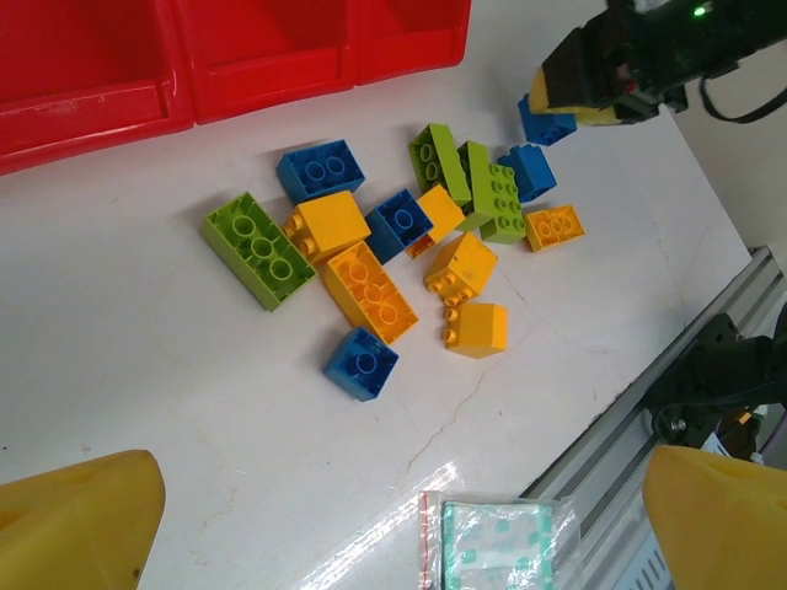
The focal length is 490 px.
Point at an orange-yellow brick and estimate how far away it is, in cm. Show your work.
Position in the image: (364, 291)
Edge pixels: (338, 255), (396, 337)
Apparent span = √((396 - 338)² + (337 - 255)²) = 100 px
Actual span ≈ 6.3 cm
Depth = focal length · actual span / apparent span = 490 · 6.3 / 100 = 30.9 cm
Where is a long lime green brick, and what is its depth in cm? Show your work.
Position in the image: (239, 230)
Edge pixels: (220, 208), (293, 293)
Apparent span = √((293 - 220)² + (293 - 208)²) = 112 px
Actual span ≈ 6.3 cm
Depth = focal length · actual span / apparent span = 490 · 6.3 / 112 = 27.6 cm
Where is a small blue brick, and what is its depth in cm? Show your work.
Position in the image: (359, 368)
Edge pixels: (346, 389), (379, 339)
Apparent span = √((379 - 346)² + (389 - 339)²) = 60 px
Actual span ≈ 3.6 cm
Depth = focal length · actual span / apparent span = 490 · 3.6 / 60 = 29.4 cm
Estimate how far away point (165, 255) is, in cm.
26.9
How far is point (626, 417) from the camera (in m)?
0.424
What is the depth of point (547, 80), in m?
0.384
